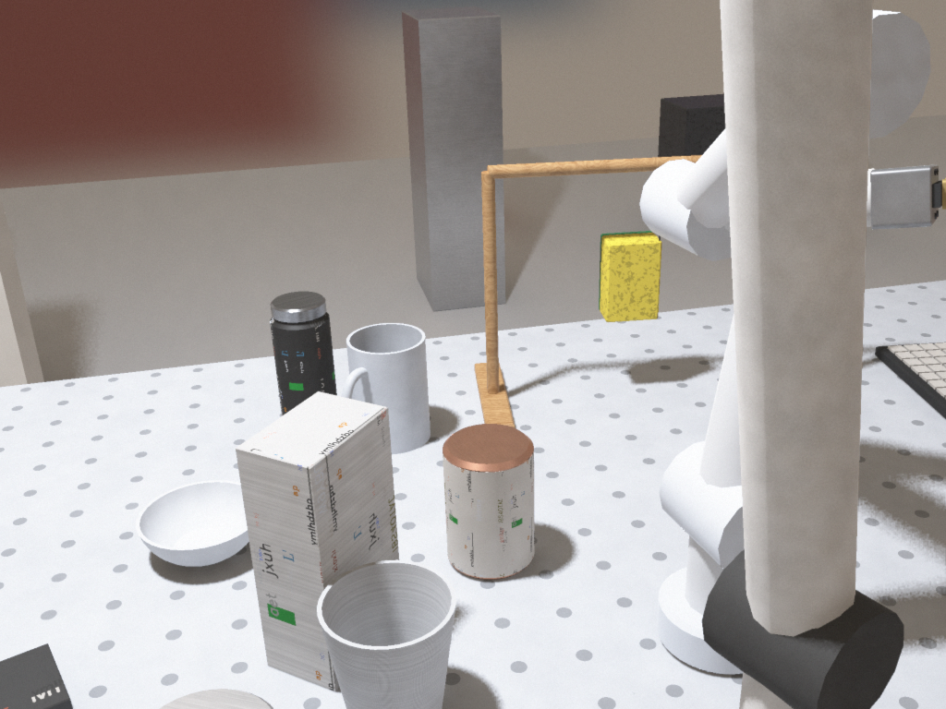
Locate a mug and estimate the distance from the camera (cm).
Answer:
(392, 379), 96.1 cm

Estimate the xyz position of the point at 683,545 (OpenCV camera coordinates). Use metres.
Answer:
(0.180, 0.164, 0.839)

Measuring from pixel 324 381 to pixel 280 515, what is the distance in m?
0.36

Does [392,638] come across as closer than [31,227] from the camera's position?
Yes

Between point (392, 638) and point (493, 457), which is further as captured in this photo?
point (493, 457)

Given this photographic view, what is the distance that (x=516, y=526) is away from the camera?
0.79m

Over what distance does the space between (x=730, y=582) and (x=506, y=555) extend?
318 millimetres

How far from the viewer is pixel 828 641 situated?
0.45 meters

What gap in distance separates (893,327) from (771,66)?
102.1 cm

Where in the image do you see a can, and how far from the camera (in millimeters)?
(489, 500), 767 millimeters

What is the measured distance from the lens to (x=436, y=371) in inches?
46.13

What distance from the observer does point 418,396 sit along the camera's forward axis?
0.98 meters

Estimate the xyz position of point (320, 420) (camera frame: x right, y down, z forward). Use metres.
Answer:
(-0.105, 0.045, 0.673)

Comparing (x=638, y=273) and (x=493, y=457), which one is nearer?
(x=493, y=457)

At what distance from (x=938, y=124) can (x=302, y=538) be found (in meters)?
5.86

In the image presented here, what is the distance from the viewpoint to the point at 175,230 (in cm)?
412.0

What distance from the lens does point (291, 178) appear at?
4.88 metres

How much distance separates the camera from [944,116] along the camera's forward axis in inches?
227.62

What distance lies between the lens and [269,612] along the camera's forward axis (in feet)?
2.27
